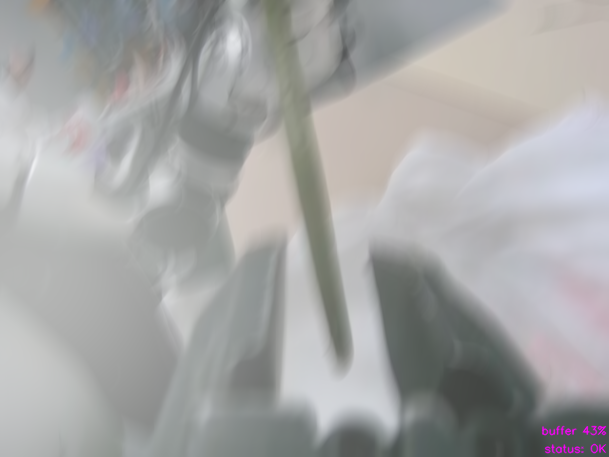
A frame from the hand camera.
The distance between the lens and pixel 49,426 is 23 centimetres.
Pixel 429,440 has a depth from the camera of 5 centimetres.
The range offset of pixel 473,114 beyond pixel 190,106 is 17 centimetres.
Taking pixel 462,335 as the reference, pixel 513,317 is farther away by 17 centimetres.
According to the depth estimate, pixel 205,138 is 30 centimetres from the camera.
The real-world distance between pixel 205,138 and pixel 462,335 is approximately 27 centimetres.
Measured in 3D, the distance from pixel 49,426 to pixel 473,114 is 50 centimetres.
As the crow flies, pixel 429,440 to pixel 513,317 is 21 centimetres.
